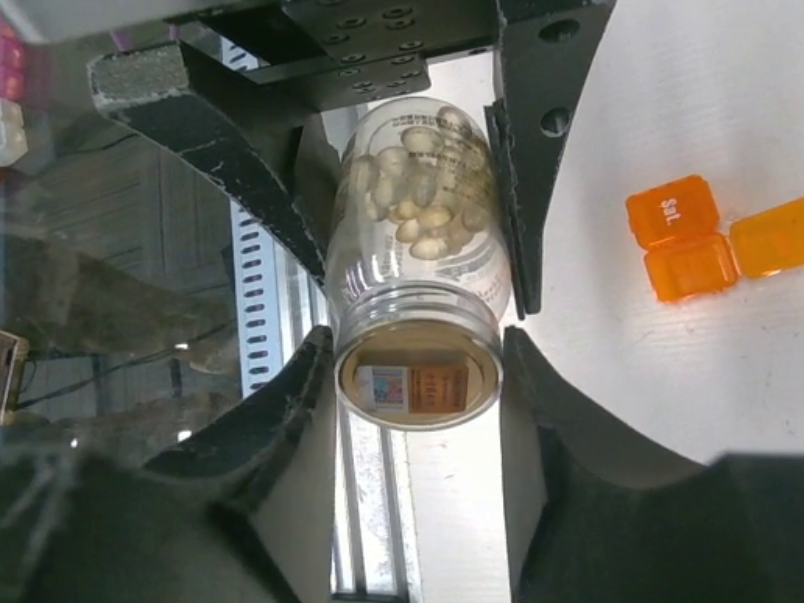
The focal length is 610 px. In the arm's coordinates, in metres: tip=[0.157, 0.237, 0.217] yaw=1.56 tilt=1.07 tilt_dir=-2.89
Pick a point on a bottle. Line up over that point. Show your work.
Bottle: pixel (419, 275)
Going straight down, the gripper lands at: (425, 339)
Offset right in the picture ≈ 0.003 m
Offset up in the picture ≈ 0.015 m
Picture right, in the arm's axes = (cos(yaw), sin(yaw)) = (cos(1.56), sin(1.56)) = (0.011, 1.000)
Picture up, in the arm's axes = (-sin(yaw), cos(yaw)) = (-1.000, 0.011)
Move = offset right × picture right + offset up × picture up = 0.003 × (0.011, 1.000) + 0.015 × (-1.000, 0.011) = (-0.015, 0.003) m
Target = tip + move = (0.157, 0.237) + (-0.015, 0.003) = (0.142, 0.240) m
Length of the move = √((-0.015)² + 0.003²) = 0.015 m
Lined up already (within 0.02 m)? 0.015 < 0.02, so yes
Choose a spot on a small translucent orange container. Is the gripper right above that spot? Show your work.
Small translucent orange container: pixel (787, 236)
Going straight down, the gripper lands at: (425, 339)
Offset right in the picture ≈ 0.096 m
Offset up in the picture ≈ 0.047 m
Picture right, in the arm's axes = (cos(yaw), sin(yaw)) = (cos(1.56), sin(1.56)) = (0.011, 1.000)
Picture up, in the arm's axes = (-sin(yaw), cos(yaw)) = (-1.000, 0.011)
Move = offset right × picture right + offset up × picture up = 0.096 × (0.011, 1.000) + 0.047 × (-1.000, 0.011) = (-0.046, 0.097) m
Target = tip + move = (0.157, 0.237) + (-0.046, 0.097) = (0.111, 0.334) m
Length of the move = √((-0.046)² + 0.097²) = 0.107 m
Lined up (within 0.02 m)? 0.107 ≥ 0.02, so no
